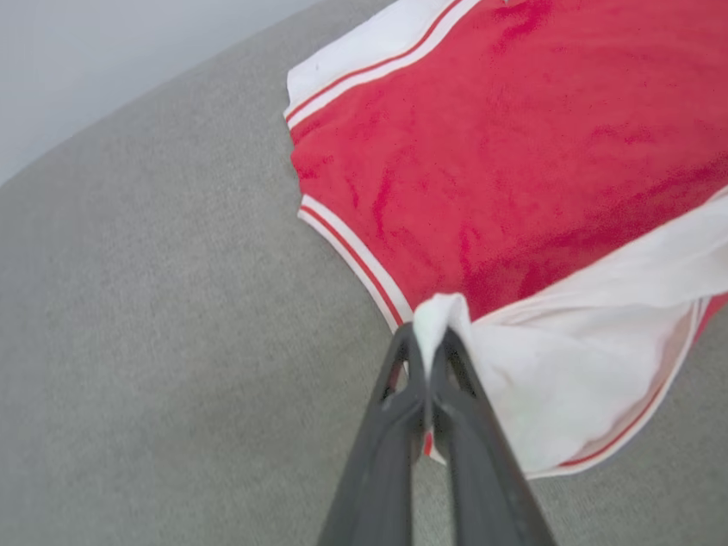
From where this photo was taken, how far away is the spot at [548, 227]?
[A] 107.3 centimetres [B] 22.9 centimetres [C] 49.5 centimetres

[B]

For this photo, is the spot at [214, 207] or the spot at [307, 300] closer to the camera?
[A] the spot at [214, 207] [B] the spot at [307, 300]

[B]

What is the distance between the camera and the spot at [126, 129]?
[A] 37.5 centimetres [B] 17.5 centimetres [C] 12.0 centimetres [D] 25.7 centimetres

[A]

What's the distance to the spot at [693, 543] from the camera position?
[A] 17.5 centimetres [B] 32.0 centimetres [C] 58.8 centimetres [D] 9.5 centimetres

[A]

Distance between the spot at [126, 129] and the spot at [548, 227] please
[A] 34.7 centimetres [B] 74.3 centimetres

[A]

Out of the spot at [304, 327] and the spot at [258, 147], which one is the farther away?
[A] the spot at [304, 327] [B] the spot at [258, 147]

[B]

